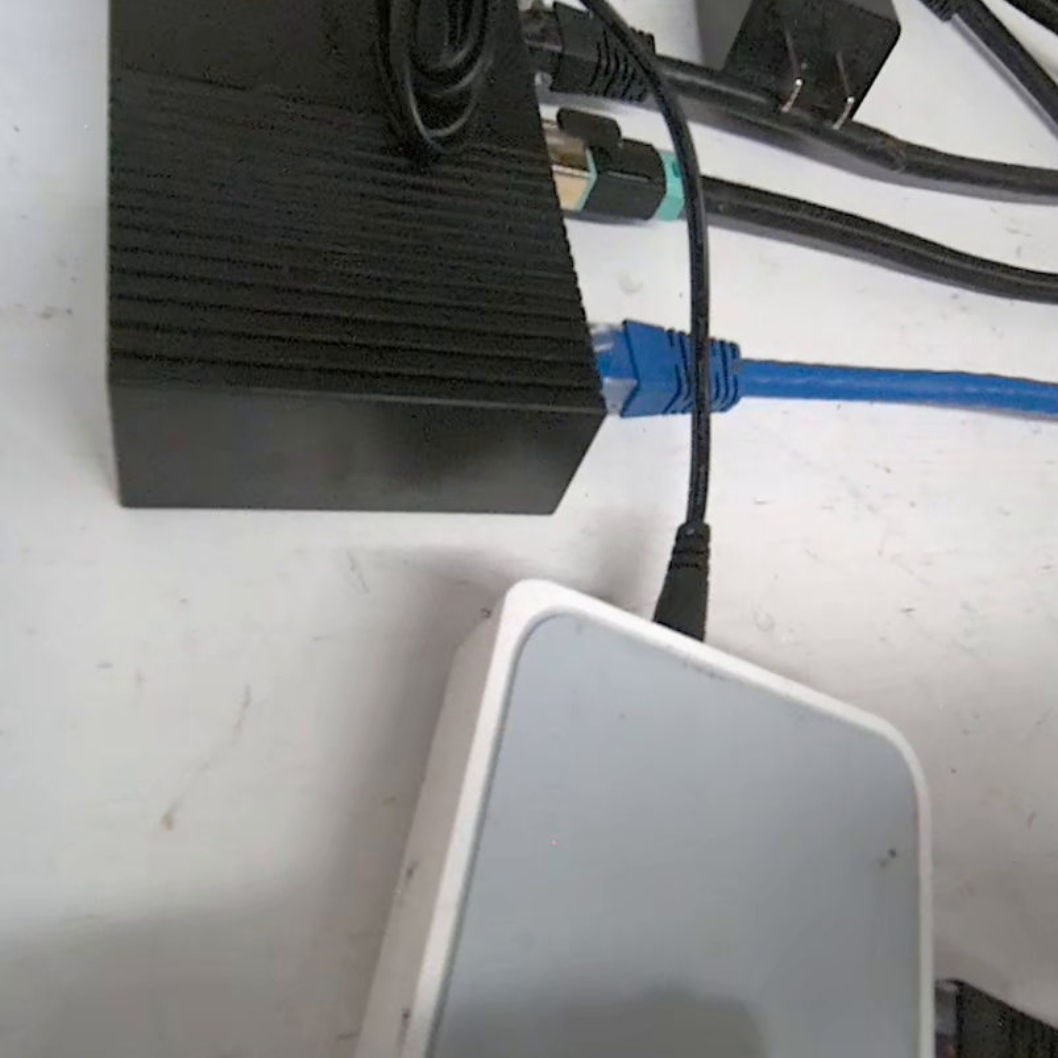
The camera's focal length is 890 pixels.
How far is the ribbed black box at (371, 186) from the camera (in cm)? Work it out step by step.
Real size ~ 6.4 cm
Edge pixels: (108, 185), (552, 187)
Apparent size = sqrt((552 - 108)**2 + (187 - 185)**2) = 444 px
Depth = focal length * real size / apparent size = 890 * 6.4 / 444 = 12.8 cm
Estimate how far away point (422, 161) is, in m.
0.13
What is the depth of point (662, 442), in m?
0.17
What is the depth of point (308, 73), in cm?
13.3
